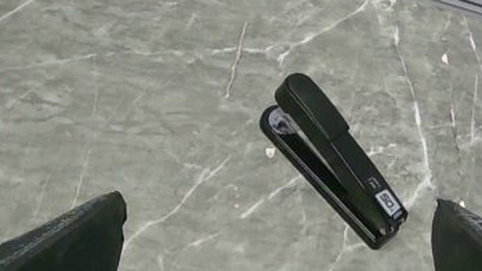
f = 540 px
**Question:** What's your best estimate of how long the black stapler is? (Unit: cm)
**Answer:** 14.6

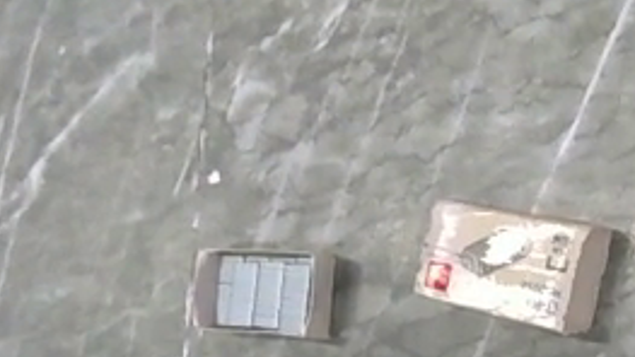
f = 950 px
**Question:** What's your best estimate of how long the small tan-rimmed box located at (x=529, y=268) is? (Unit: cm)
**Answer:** 5.6

